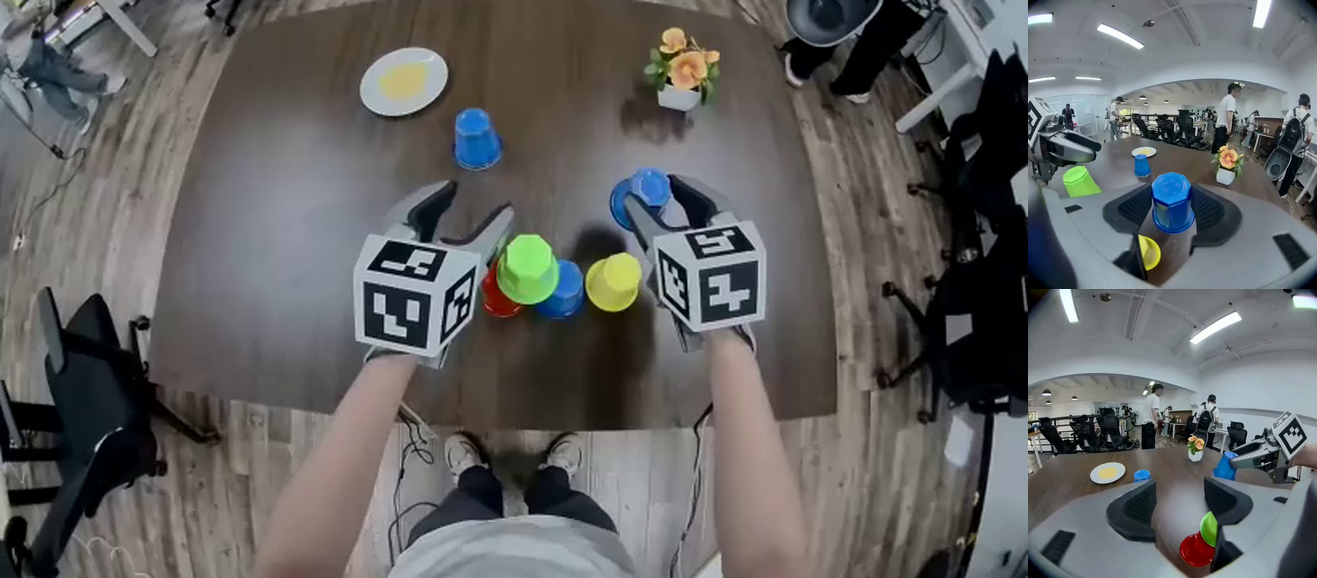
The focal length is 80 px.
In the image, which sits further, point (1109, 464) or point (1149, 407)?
point (1149, 407)

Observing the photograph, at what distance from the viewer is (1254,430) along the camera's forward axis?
1.663 metres

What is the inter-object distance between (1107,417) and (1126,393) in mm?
3961

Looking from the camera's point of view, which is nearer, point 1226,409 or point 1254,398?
point 1254,398

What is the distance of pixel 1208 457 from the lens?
0.532 metres

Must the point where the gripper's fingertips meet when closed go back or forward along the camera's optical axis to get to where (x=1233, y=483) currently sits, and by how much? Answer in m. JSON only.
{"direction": "back", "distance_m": 0.054}

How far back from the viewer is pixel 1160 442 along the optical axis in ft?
10.713

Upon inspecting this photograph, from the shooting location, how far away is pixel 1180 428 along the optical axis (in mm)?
4073

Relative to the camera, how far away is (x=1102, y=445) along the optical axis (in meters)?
1.531

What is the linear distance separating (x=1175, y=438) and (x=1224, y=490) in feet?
13.058

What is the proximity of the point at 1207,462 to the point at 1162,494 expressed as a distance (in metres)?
0.336

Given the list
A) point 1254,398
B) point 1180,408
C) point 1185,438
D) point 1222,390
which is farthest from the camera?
point 1180,408

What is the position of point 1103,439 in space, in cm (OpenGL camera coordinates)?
(-144.2, -12.9, -154.9)

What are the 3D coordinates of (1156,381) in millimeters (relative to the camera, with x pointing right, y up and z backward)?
(-533, 1670, -2491)

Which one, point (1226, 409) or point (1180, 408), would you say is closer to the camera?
point (1226, 409)

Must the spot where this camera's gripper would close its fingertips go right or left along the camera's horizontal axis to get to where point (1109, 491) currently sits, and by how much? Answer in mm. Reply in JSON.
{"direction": "left", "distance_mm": 66}

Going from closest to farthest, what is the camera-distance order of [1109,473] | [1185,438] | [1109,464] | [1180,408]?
1. [1109,473]
2. [1109,464]
3. [1185,438]
4. [1180,408]

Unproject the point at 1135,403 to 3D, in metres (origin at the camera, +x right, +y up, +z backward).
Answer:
(-2.227, 1.807, -4.814)

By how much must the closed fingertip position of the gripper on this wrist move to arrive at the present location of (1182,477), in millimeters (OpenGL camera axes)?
(26, -132, -232)

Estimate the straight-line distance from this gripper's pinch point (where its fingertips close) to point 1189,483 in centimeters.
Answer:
24.5

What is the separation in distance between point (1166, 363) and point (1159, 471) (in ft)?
10.351

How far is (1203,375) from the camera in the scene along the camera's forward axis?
2.809 meters

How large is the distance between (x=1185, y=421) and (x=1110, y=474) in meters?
3.942

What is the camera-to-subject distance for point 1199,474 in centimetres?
35.9

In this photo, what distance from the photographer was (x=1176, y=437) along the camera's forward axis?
13.621 feet

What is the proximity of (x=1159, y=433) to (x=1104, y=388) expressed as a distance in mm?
4065

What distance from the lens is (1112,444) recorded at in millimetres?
1555
